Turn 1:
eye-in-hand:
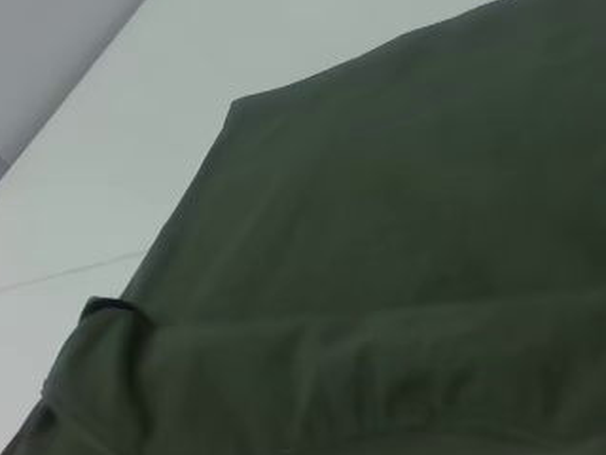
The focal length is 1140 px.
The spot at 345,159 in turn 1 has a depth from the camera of 60.1 centimeters.
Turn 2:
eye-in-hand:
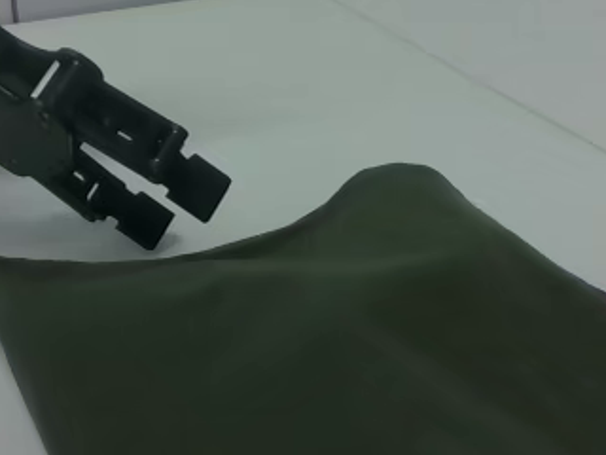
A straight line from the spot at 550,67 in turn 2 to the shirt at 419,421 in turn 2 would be 34.6 centimeters long.
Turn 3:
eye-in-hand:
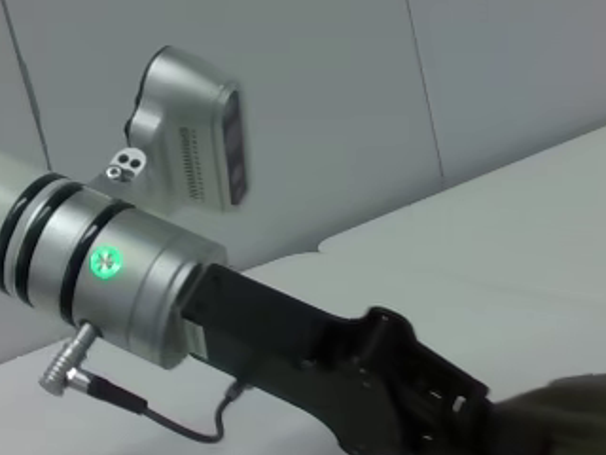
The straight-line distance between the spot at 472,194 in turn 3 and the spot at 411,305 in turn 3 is 29.4 centimeters.
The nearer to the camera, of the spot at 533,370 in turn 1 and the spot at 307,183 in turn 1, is the spot at 533,370 in turn 1.
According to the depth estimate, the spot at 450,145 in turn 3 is 116.6 centimeters from the camera.
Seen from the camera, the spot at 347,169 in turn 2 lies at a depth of 55.7 centimeters.
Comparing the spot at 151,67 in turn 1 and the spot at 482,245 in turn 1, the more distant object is the spot at 151,67 in turn 1.
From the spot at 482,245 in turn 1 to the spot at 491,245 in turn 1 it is 0.5 centimeters.
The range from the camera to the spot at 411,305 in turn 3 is 83.6 centimeters.
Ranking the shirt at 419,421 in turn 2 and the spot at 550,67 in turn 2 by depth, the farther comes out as the spot at 550,67 in turn 2.
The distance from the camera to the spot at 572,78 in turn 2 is 66.0 centimeters.
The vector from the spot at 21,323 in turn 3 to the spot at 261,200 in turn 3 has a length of 24.7 centimeters.
